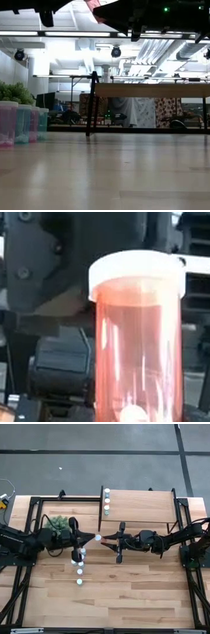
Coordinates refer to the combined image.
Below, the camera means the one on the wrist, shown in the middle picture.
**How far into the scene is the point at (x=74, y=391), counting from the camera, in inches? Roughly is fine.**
about 20 inches

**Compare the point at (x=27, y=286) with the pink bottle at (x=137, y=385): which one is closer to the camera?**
the pink bottle at (x=137, y=385)

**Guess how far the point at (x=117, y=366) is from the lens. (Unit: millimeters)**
about 97 millimeters

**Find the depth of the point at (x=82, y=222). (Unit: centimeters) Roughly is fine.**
about 17 centimeters

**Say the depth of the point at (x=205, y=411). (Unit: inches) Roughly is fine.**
about 101 inches

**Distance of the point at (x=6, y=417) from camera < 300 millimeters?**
no

